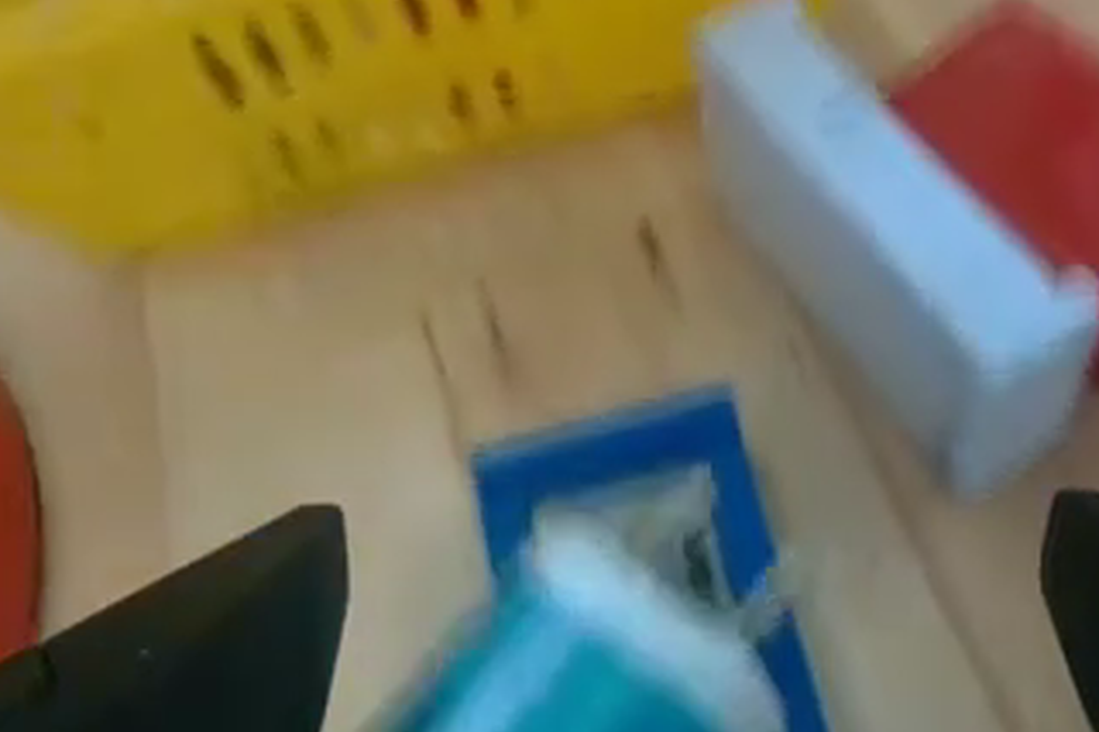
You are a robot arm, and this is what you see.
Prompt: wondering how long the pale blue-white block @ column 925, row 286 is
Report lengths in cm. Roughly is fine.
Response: Around 7 cm

